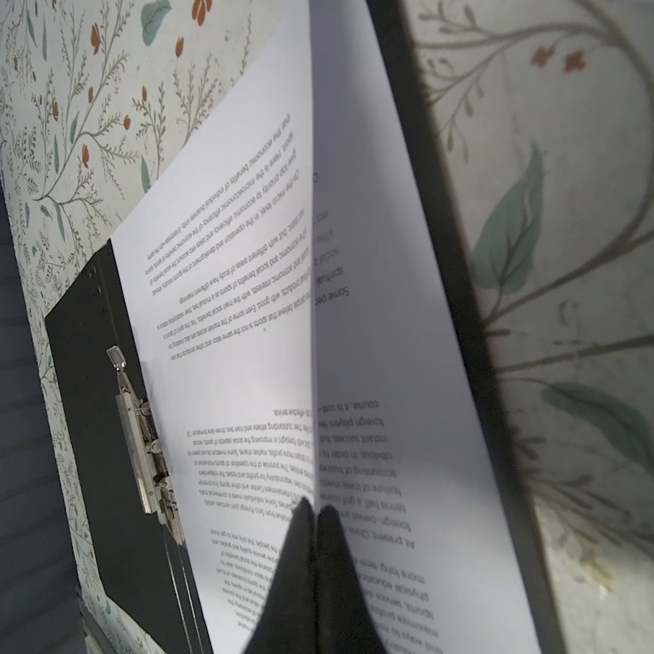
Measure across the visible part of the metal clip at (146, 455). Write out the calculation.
Physical size ~ 11.4 cm
Opposite edges: (118, 347), (165, 524)
Size in pixels = sqrt((165 - 118)**2 + (524 - 347)**2) = 183 px
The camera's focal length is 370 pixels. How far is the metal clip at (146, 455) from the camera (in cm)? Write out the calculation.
Distance from the camera = focal length * physical size / size in pixels = 370 * 11.4 / 183 = 23.0 cm
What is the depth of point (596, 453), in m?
0.08
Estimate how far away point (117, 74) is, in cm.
22.1
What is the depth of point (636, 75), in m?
0.07
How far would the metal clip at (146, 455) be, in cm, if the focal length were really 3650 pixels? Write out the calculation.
Distance from the camera = focal length * physical size / size in pixels = 3650 * 11.4 / 183 = 227.4 cm
